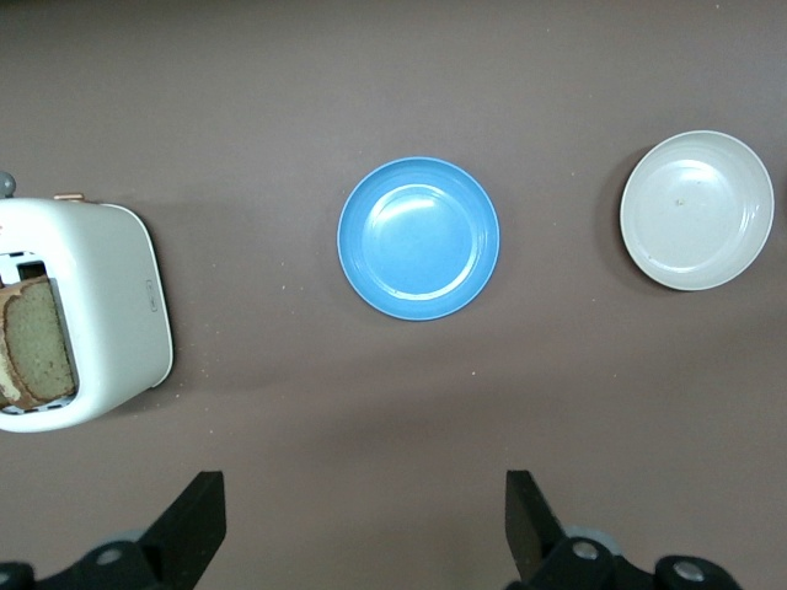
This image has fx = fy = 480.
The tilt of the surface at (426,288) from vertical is 86°.
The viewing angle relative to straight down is 7°.
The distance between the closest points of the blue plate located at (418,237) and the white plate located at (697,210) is 6.2 inches.
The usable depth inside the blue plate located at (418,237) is 0.5 inches.
